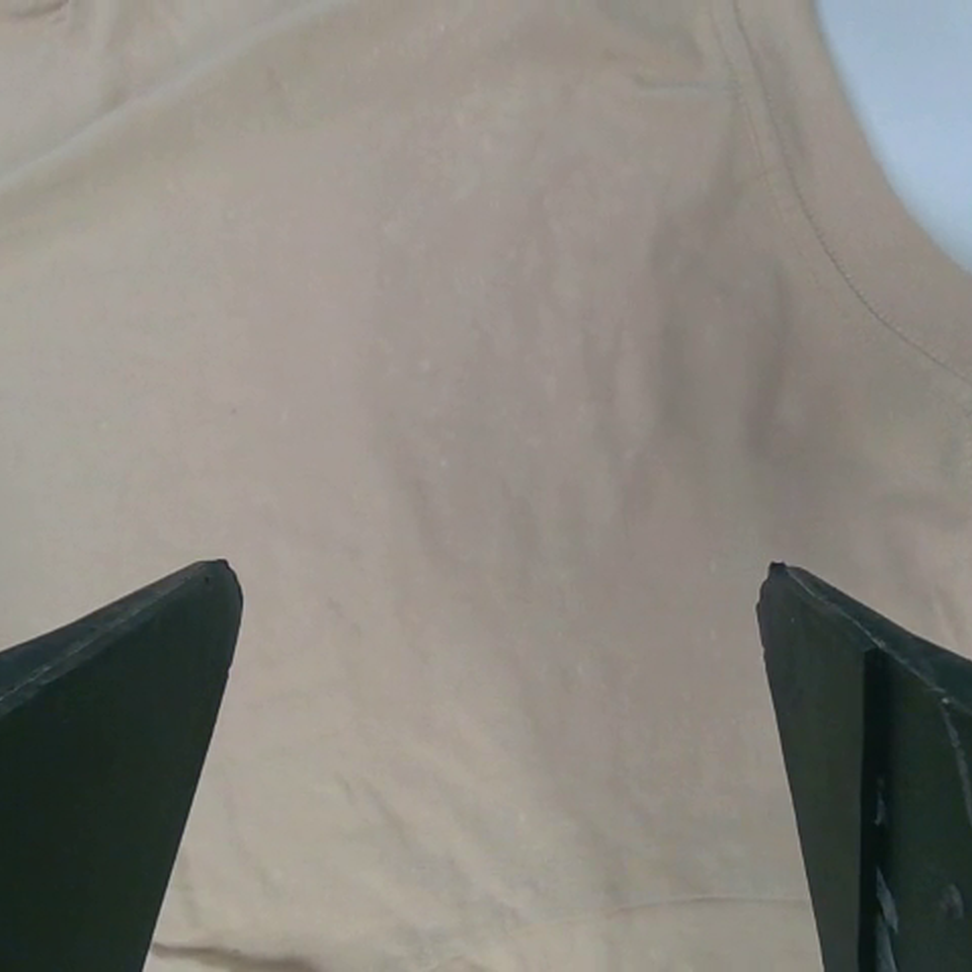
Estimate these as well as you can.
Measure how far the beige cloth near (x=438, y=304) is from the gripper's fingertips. My estimate: 6.7 in.
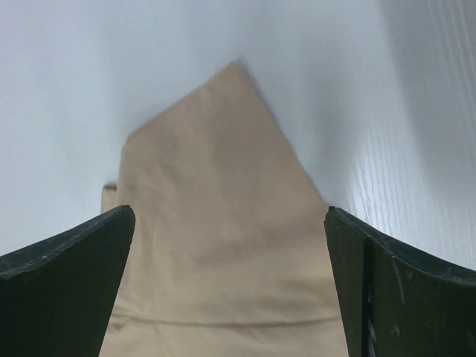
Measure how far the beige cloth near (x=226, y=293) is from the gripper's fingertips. My estimate: 4.1 in.
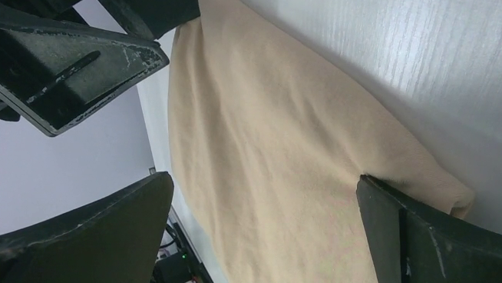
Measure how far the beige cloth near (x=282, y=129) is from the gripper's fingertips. My estimate: 1.9 in.
